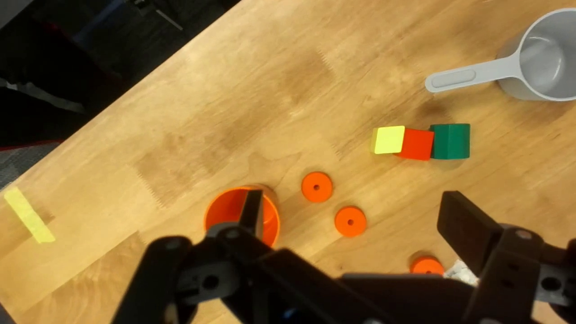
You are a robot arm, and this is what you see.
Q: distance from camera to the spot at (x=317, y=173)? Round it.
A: 0.39 metres
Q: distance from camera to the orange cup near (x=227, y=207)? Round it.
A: 0.37 metres
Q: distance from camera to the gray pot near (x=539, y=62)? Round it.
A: 0.36 metres
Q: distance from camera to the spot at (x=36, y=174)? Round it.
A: 0.43 metres
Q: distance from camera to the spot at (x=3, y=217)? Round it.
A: 0.44 metres
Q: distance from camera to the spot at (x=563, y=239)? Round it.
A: 0.38 metres
